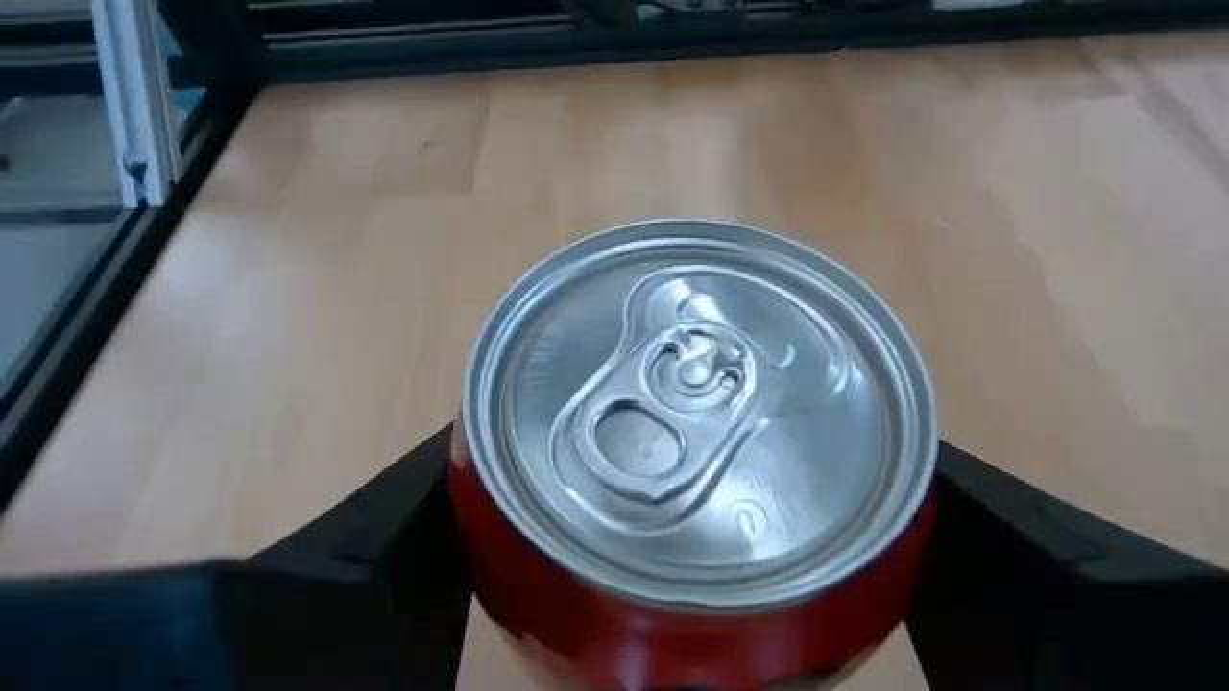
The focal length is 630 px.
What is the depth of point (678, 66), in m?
0.354
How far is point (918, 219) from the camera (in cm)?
26.6
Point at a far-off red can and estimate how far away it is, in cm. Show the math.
Pixel: (698, 440)
Edges: (454, 454), (934, 454)
Apparent size = 934 − 454 = 480 px
Physical size ≈ 5.6 cm
Distance from the camera = focal length × physical size / apparent size = 630 × 5.6 / 480 = 7.3 cm
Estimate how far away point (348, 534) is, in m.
0.066
